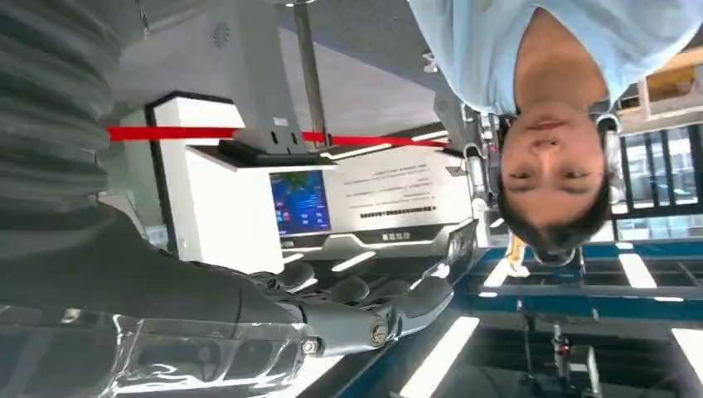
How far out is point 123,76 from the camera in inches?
102.09
